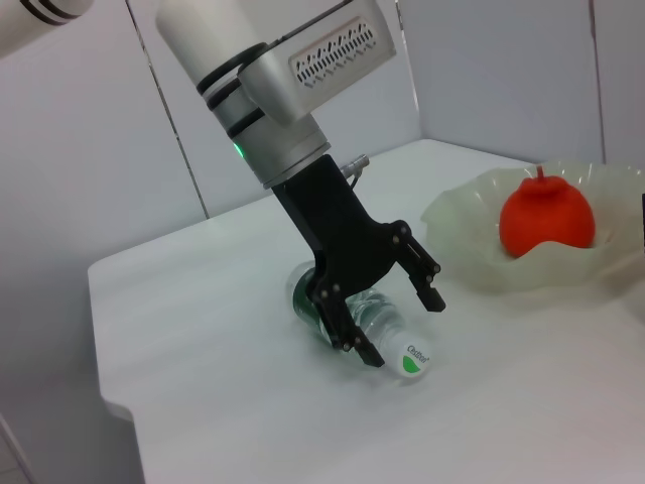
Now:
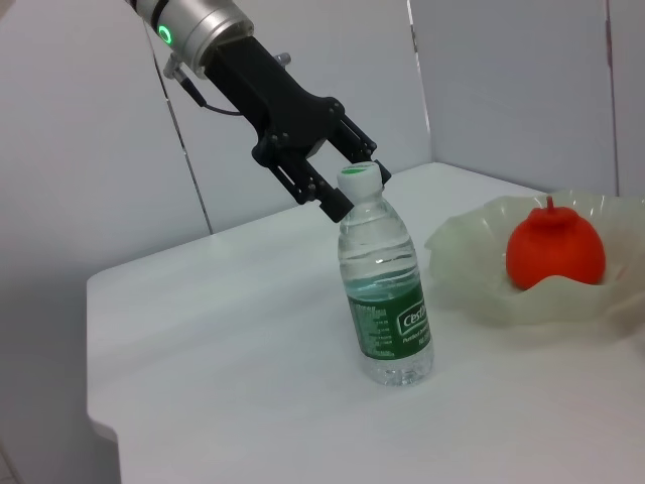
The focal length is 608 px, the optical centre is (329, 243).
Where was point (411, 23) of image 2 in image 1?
[396, 1]
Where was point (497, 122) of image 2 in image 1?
[484, 96]
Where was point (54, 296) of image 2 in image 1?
[55, 287]
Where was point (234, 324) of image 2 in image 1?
[237, 304]
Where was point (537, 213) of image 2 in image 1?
[528, 183]
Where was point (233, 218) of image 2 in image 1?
[227, 202]
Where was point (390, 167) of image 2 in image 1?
[380, 145]
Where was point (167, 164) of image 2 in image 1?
[160, 151]
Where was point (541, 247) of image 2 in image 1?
[533, 215]
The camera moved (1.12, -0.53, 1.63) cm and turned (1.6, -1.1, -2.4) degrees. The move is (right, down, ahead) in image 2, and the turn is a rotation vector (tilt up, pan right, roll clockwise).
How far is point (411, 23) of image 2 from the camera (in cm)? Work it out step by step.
In image 1: (396, 1)
Lens distortion: small
Corrected for the turn = (396, 1) rotated by (-1.6, 1.1, 2.4) degrees = (417, 23)
Disparity in x = 417 - 411 = 6 px, too small to triangulate
Depth ~ 98.6 cm
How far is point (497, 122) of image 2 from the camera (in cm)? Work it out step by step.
In image 1: (484, 96)
Lens distortion: small
Corrected for the turn = (484, 96) rotated by (-1.6, 1.1, 2.4) degrees = (501, 120)
Disparity in x = 501 - 497 = 4 px, too small to triangulate
Depth ~ 87.3 cm
